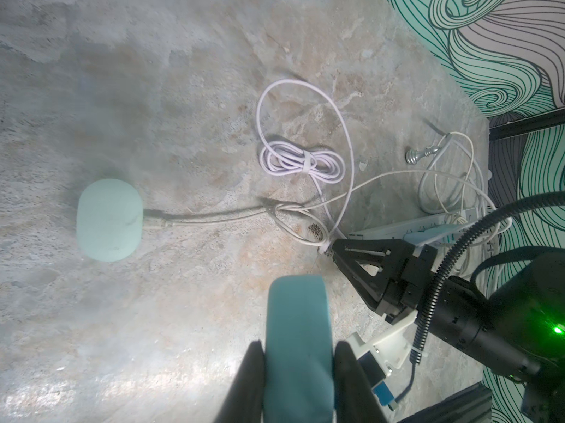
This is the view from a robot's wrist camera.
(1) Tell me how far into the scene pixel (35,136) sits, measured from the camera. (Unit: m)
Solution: About 0.190 meters from the camera.
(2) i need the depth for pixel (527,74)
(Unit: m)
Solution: I'd say 0.542 meters.
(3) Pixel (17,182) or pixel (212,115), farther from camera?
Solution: I think pixel (212,115).
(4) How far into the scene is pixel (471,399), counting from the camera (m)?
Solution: That's 0.550 meters.
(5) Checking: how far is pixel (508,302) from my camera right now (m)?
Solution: I'd say 0.188 meters.
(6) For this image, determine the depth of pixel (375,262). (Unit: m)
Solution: Roughly 0.274 meters.
